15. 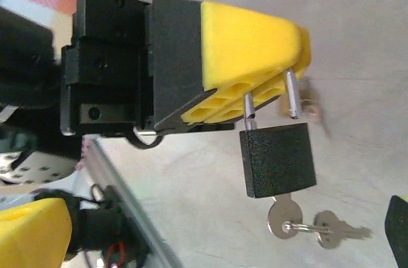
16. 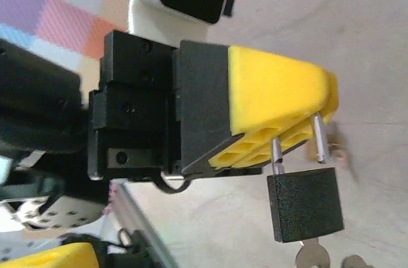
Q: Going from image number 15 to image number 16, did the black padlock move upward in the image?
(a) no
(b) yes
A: (a)
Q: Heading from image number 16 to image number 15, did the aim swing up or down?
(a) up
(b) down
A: (b)
